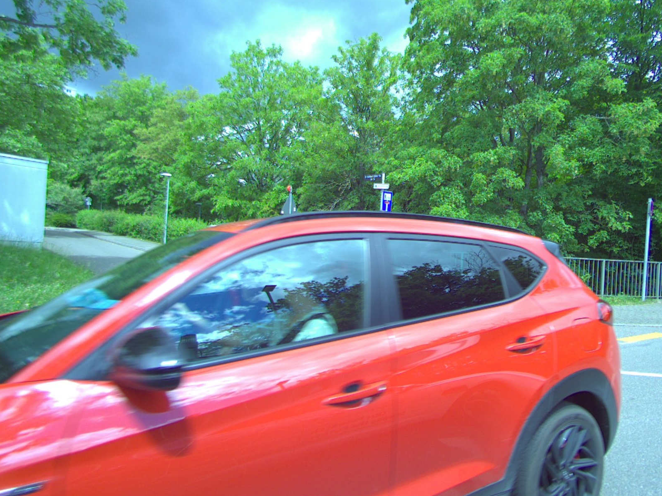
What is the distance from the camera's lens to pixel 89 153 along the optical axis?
49.7 meters

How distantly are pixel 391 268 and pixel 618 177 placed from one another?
1628cm

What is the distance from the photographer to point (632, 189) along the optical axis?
14520 mm

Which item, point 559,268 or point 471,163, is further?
point 471,163

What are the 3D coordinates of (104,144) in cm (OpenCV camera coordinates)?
(-2912, -1277, 5445)

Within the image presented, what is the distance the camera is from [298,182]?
27.0 m

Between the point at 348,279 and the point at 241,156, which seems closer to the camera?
the point at 348,279

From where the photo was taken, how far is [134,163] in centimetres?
4497

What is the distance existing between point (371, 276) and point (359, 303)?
0.77 metres

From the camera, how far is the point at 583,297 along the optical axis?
7.65ft

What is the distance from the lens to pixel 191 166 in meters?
35.1

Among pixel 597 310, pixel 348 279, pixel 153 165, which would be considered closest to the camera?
pixel 348 279

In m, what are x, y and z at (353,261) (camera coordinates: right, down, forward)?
(0.10, 0.06, 1.71)

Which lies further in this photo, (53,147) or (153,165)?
(153,165)

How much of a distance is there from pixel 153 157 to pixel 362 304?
4876 centimetres

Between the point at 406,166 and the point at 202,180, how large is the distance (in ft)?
75.2

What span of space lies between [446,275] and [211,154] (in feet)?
98.2

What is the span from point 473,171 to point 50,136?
81.3ft

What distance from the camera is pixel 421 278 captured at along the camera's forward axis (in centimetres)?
225

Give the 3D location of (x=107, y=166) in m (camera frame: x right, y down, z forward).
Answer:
(-24.50, -8.64, 46.39)

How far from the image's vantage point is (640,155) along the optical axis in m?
13.1

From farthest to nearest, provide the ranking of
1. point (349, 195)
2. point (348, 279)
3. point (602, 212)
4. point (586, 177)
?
point (349, 195) → point (586, 177) → point (602, 212) → point (348, 279)

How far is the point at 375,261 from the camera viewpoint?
1837mm
